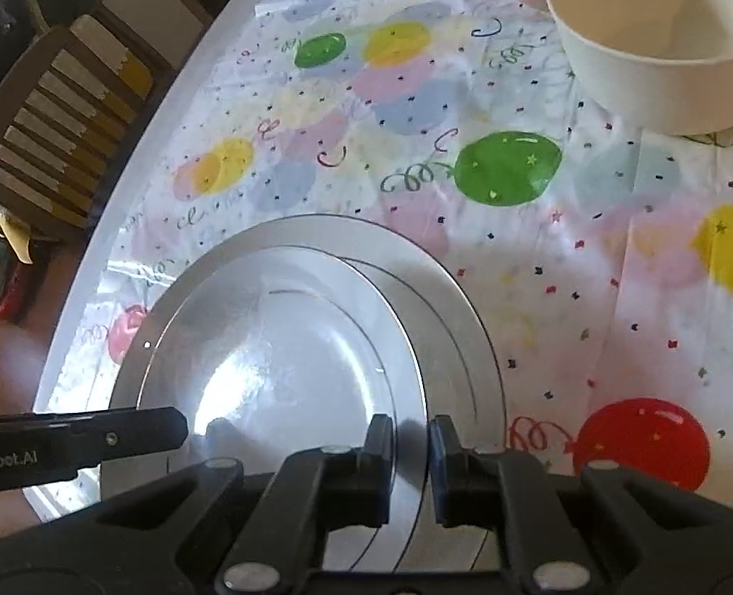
From the camera's point of view, which is nearer: pixel (573, 331) or pixel (553, 586)? Tell me briefly. Looks like pixel (553, 586).
From the camera, how far is the cream bowl? Tell me briefly. It may not be in the frame, in which case answer 'not visible'. It's 21.8 cm away.
delta depth pixel (493, 421) vs pixel (128, 530)? Tell me briefly. Looks like 8.3 cm.
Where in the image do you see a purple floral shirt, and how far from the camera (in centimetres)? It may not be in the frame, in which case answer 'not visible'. not visible
